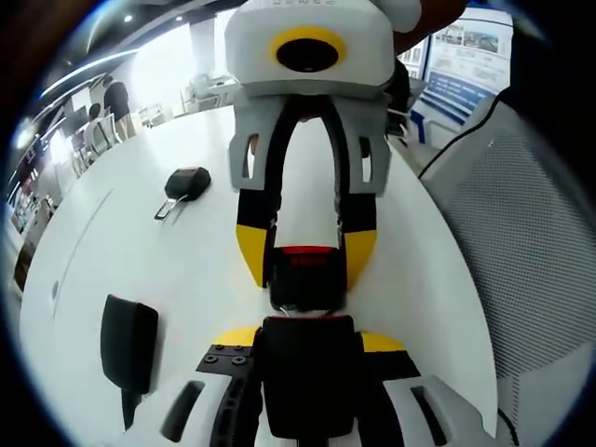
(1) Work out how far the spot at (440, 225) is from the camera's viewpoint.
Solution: It's roughly 7.3 in from the lens.
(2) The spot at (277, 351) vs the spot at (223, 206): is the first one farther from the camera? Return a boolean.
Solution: false
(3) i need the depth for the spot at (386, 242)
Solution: 6.7 in.
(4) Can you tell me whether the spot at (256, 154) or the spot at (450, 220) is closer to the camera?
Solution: I'd say the spot at (256, 154).
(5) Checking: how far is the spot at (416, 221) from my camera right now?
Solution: About 7.4 in.
